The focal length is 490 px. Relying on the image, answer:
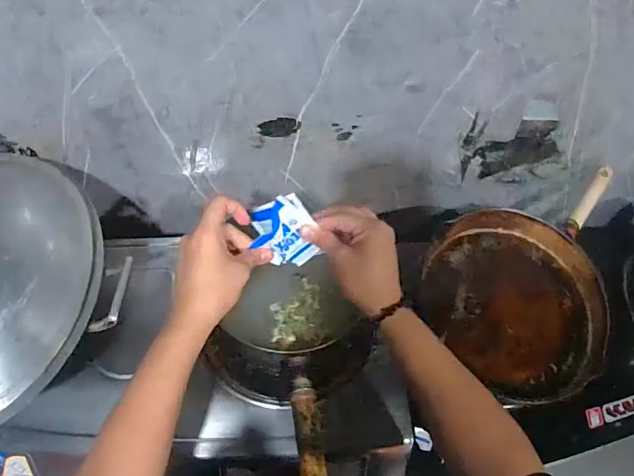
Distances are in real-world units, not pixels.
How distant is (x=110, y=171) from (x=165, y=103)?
0.532ft

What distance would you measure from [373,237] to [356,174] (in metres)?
0.29

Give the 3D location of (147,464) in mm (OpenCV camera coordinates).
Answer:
(-132, 186, 352)

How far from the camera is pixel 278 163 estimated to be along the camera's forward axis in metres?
0.70

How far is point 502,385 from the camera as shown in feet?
1.88

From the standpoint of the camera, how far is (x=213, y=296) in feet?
1.40

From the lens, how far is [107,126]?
603 millimetres

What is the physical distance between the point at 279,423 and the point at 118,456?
246 millimetres

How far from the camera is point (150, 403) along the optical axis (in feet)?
1.22

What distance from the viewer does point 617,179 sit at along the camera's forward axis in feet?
2.57

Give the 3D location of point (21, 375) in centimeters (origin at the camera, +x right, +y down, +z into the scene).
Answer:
(-28.8, 14.3, 41.1)

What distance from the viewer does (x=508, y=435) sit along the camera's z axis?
0.38 metres

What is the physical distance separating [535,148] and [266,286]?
480mm

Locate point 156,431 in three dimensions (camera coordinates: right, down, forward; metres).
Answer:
(-0.127, 0.161, 0.367)

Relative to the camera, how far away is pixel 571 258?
67.0cm

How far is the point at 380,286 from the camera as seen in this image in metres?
0.45
